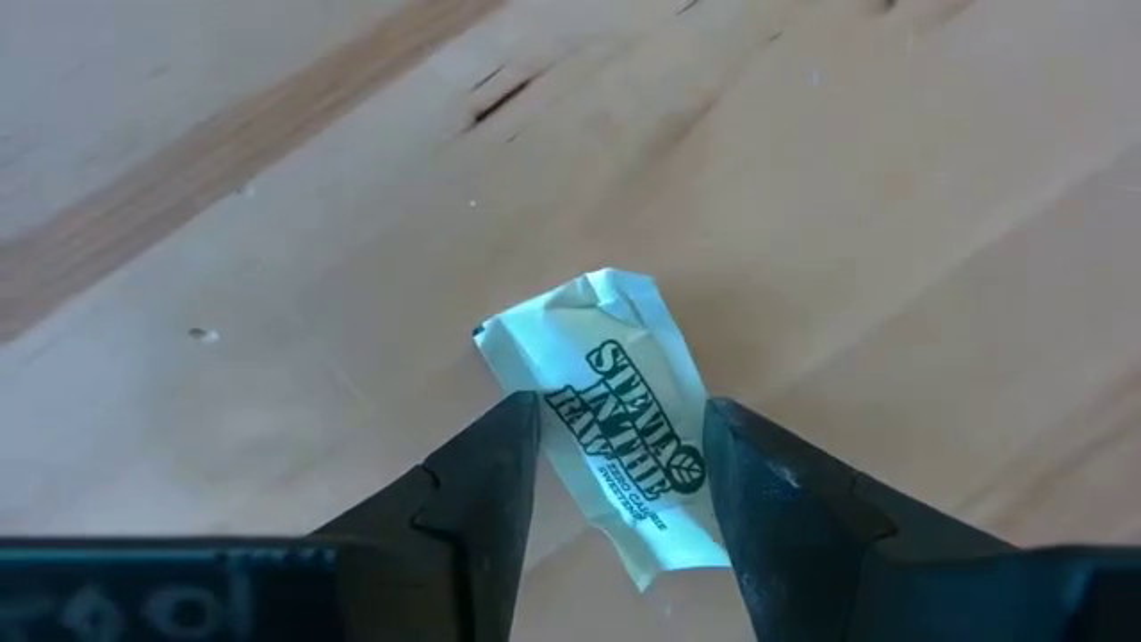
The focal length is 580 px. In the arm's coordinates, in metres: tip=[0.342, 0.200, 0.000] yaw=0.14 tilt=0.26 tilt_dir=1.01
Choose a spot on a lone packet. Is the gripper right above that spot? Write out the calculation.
Lone packet: pixel (614, 419)
Going straight down, the gripper lands at: (628, 427)
Gap right in the image ≈ -0.004 m
Gap up in the image ≈ 0.003 m
Image right, in the arm's axes = (cos(yaw), sin(yaw)) = (cos(0.14), sin(0.14)) = (0.990, 0.140)
Image up, in the arm's axes = (-sin(yaw), cos(yaw)) = (-0.140, 0.990)
Move = gap right × image right + gap up × image up = -0.004 × (0.990, 0.140) + 0.003 × (-0.140, 0.990) = (-0.004, 0.002) m
Goal = tip + move = (0.342, 0.200) + (-0.004, 0.002) = (0.338, 0.202) m
Length of the move = √((-0.004)² + 0.002²) = 0.004 m
Lined up (within 0.02 m)? 0.004 < 0.02, so yes
